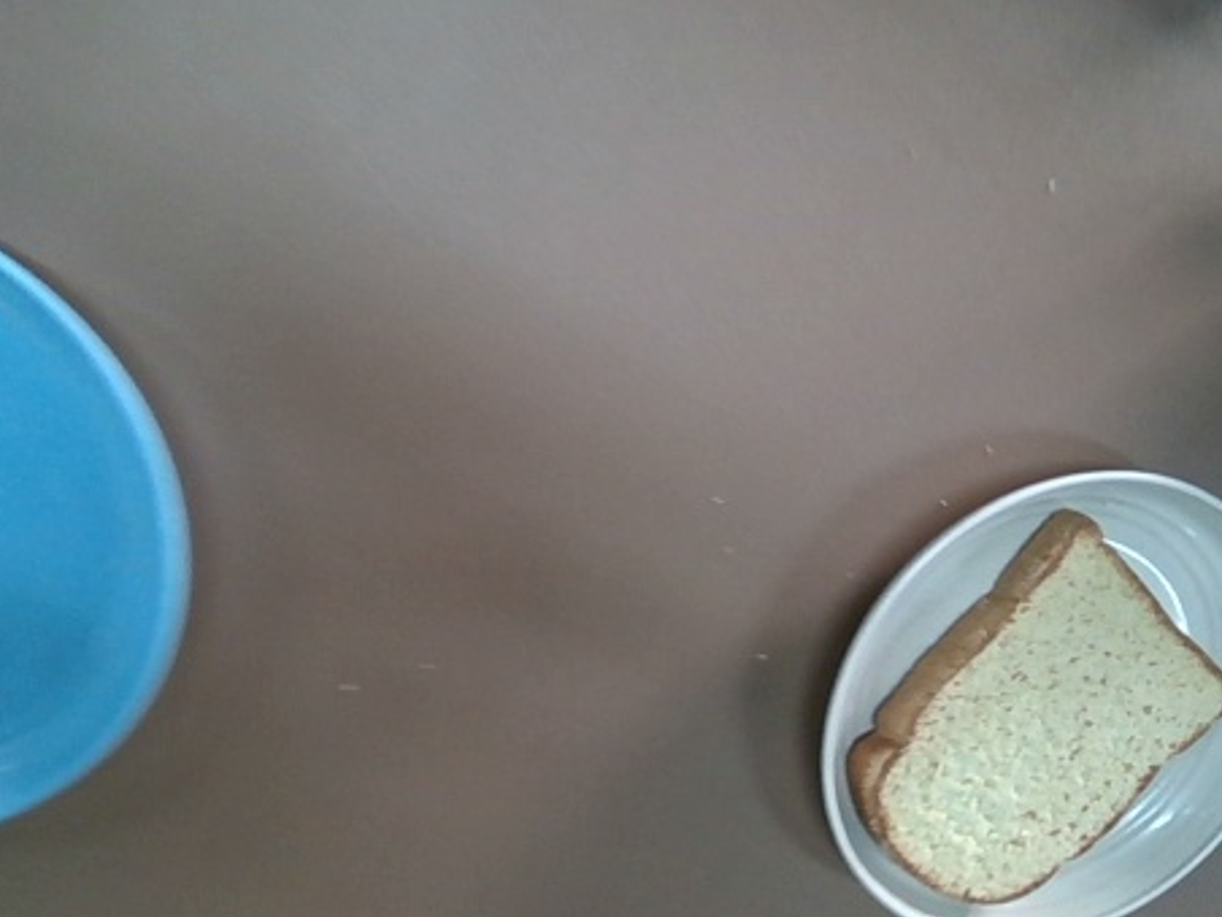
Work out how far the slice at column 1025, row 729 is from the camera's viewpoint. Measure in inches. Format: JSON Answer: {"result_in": 15.9}
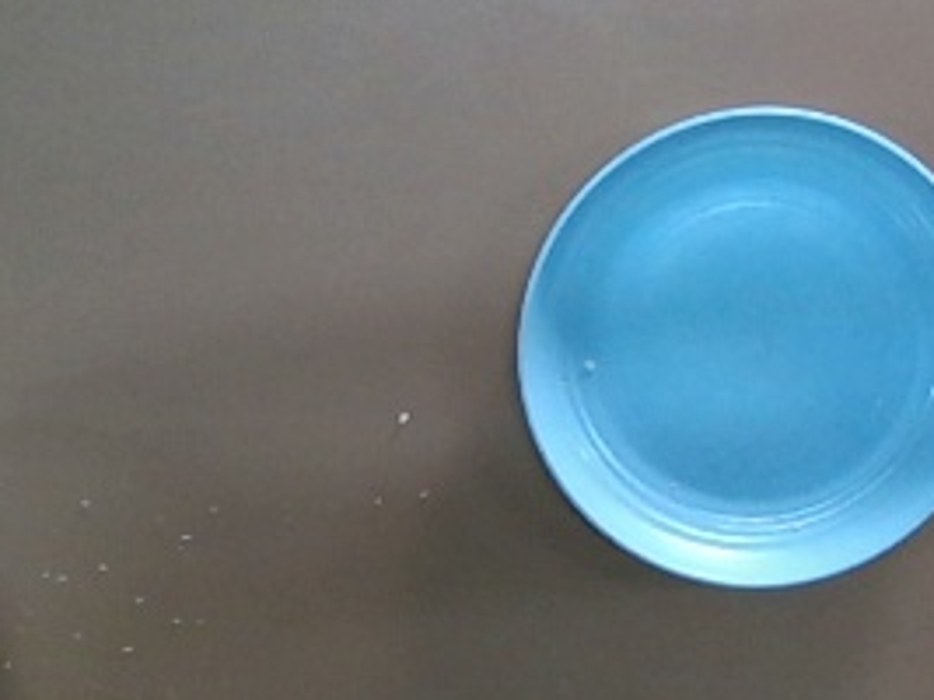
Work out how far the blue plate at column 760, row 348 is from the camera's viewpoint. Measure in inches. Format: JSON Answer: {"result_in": 22.3}
